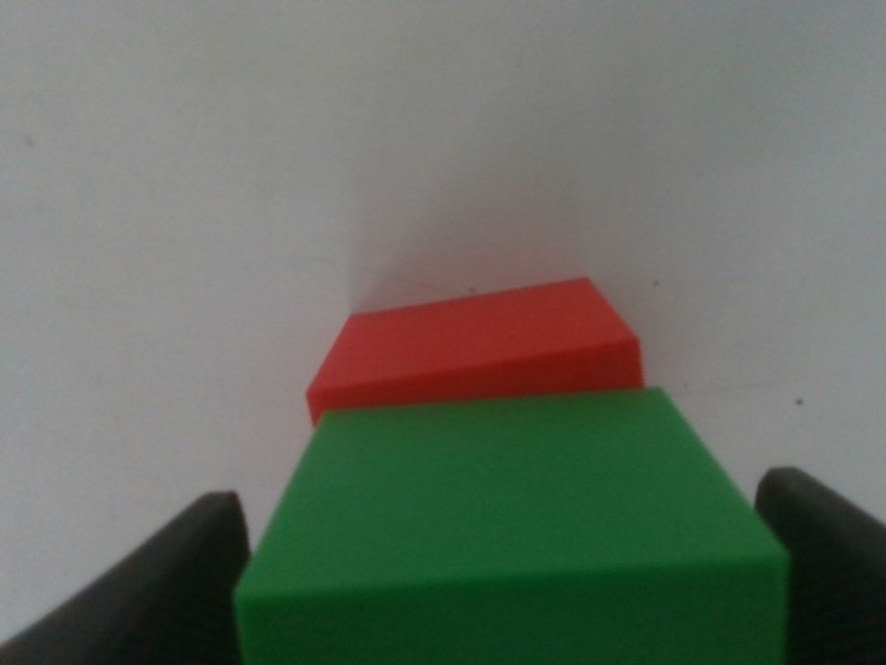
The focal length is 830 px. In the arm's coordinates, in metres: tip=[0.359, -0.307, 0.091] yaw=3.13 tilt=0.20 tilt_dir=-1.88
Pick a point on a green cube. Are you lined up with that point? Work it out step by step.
Green cube: pixel (526, 529)
Spot straight below the gripper: (518, 537)
Offset right in the image ≈ -0.001 m
Offset up in the image ≈ 0.012 m
Image right, in the arm's axes = (cos(yaw), sin(yaw)) = (cos(3.13), sin(3.13)) = (-1.000, 0.012)
Image up, in the arm's axes = (-sin(yaw), cos(yaw)) = (-0.012, -1.000)
Move = offset right × image right + offset up × image up = -0.001 × (-1.000, 0.012) + 0.012 × (-0.012, -1.000) = (0.001, -0.012) m
New position = tip + move = (0.359, -0.307) + (0.001, -0.012) = (0.360, -0.319) m
Distance to move = √(0.001² + (-0.012)²) = 0.012 m
Lined up (within 0.02 m)? 0.012 < 0.02, so yes
